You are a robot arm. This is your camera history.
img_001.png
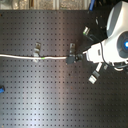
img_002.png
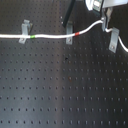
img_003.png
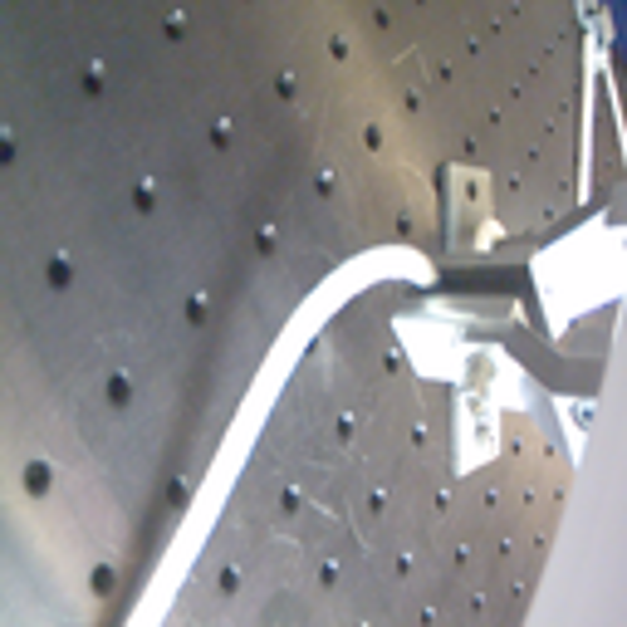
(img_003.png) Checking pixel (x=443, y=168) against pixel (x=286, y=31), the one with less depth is pixel (x=286, y=31).
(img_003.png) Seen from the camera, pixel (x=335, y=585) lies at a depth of 15.6 cm.
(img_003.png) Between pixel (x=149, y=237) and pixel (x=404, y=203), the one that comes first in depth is pixel (x=149, y=237).
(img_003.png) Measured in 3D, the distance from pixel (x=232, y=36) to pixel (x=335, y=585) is 12.6 cm.
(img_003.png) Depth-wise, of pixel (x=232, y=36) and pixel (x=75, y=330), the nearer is pixel (x=75, y=330).
